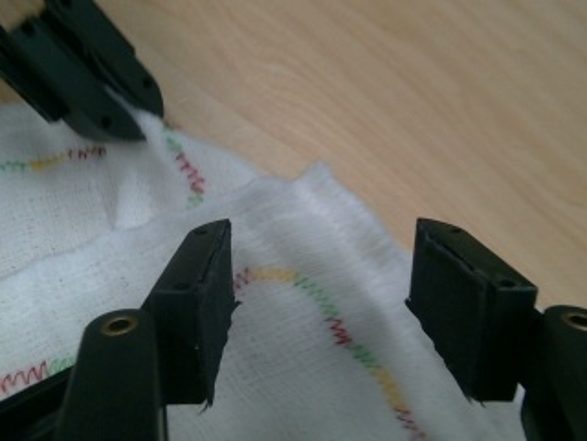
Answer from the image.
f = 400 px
Operator: What's the z-distance of the spot at pixel (x=387, y=293) from the camera?
(A) 8.0 cm (B) 11.3 cm (C) 5.6 cm
Robot: (B) 11.3 cm
Operator: Find the real distance, not the image one, between the spot at pixel (x=387, y=293) and the spot at pixel (x=406, y=101).
(A) 17.0 cm (B) 11.3 cm
Robot: (B) 11.3 cm
Operator: Camera-wise, the spot at pixel (x=406, y=101) or the spot at pixel (x=254, y=232), which is closer?
(A) the spot at pixel (x=254, y=232) (B) the spot at pixel (x=406, y=101)
Robot: (A) the spot at pixel (x=254, y=232)
Operator: I'm wondering how far the spot at pixel (x=22, y=103) is from the spot at pixel (x=13, y=311).
(A) 8.6 cm (B) 5.4 cm (C) 13.8 cm (D) 22.2 cm
Robot: (A) 8.6 cm
Operator: How far apart are the spot at pixel (x=349, y=125) and the spot at pixel (x=353, y=162) in real space, point to point?
(A) 4.3 cm (B) 2.0 cm
Robot: (B) 2.0 cm
